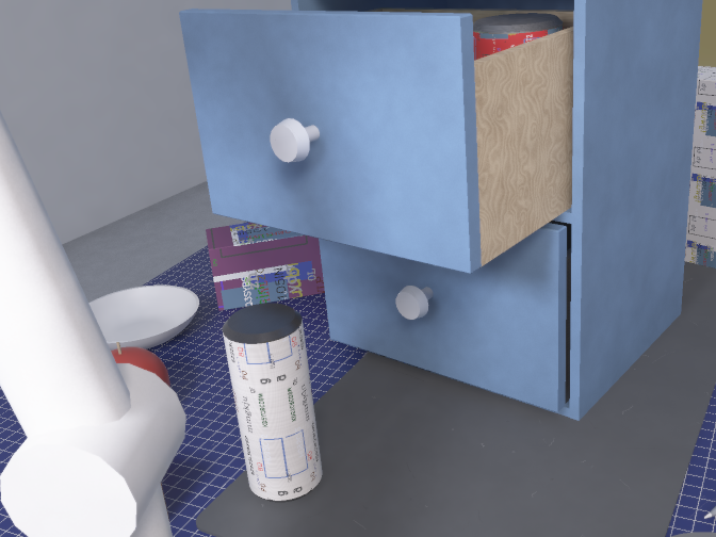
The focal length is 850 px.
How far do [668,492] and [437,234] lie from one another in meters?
0.241

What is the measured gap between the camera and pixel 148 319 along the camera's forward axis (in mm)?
888

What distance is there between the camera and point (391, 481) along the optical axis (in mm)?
609

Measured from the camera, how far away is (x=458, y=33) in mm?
455

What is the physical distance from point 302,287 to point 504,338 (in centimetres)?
30.7

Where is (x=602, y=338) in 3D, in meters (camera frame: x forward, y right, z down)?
(0.658, 0.191, 0.054)

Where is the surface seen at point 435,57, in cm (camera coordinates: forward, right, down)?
(47.0, 4.3, -11.7)

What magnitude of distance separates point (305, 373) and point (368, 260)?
17.6 cm

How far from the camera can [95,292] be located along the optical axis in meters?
2.846

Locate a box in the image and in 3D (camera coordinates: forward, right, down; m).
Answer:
[262, 264], at (0.889, -0.099, -0.004)

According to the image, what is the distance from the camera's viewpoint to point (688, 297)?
32.45 inches

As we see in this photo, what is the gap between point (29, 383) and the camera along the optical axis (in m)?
0.335

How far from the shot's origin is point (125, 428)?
35.4 cm

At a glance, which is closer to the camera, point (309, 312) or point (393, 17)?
point (393, 17)

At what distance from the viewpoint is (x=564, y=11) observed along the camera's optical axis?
0.638m

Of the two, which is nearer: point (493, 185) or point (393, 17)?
point (393, 17)

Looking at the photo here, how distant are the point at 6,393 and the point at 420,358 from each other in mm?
429

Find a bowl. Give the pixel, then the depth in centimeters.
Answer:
[144,314], 89.4 centimeters

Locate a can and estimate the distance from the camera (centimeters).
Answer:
(274, 401), 56.1 centimeters
